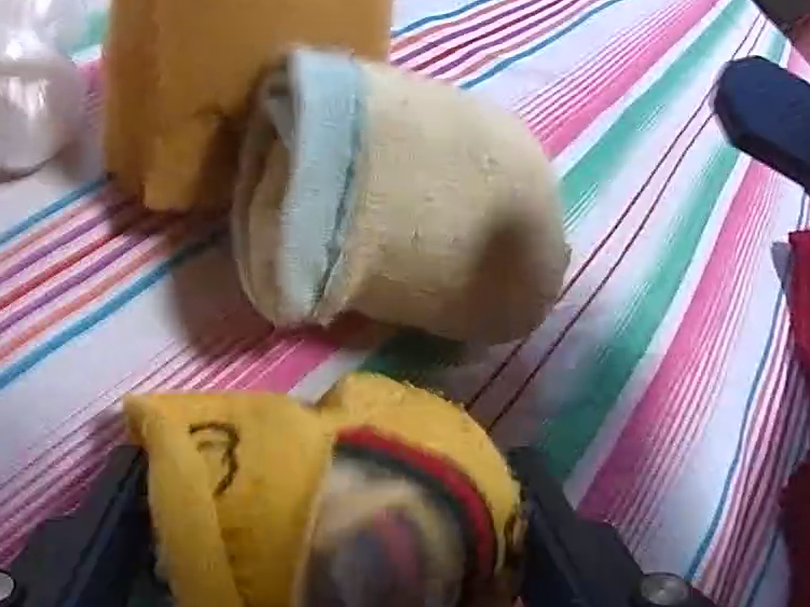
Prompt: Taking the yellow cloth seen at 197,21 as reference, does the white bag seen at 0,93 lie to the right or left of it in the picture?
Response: left

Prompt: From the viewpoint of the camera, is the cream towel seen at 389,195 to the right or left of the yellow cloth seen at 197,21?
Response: right

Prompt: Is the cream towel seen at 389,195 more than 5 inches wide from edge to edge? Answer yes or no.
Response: no

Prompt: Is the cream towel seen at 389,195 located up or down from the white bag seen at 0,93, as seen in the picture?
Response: down

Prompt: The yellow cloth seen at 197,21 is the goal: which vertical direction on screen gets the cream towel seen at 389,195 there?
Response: up

